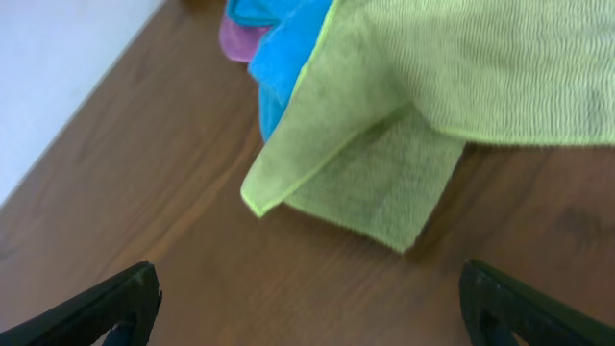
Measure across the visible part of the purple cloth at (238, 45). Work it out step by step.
True size: about 3.0 cm
Endpoints: (235, 60), (244, 27)
Size in pixels = sqrt((244 - 235)^2 + (60 - 27)^2) = 34 px
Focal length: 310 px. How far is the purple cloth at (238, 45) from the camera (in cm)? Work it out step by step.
Distance = focal length * true size / size in pixels = 310 * 3.0 / 34 = 27.4 cm
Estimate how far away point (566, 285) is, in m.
0.142
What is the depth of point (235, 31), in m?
0.293
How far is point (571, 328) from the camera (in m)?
0.060
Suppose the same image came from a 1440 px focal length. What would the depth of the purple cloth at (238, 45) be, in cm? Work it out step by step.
Distance = focal length * true size / size in pixels = 1440 * 3.0 / 34 = 127.1 cm
